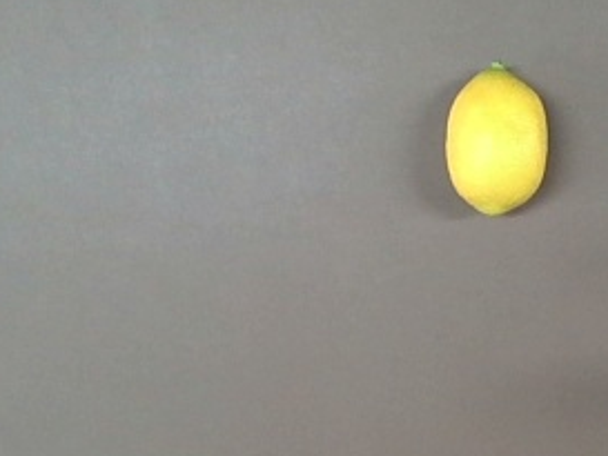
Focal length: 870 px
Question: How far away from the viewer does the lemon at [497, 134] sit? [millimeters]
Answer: 512

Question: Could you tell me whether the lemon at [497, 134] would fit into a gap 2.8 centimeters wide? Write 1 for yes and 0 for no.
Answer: 0

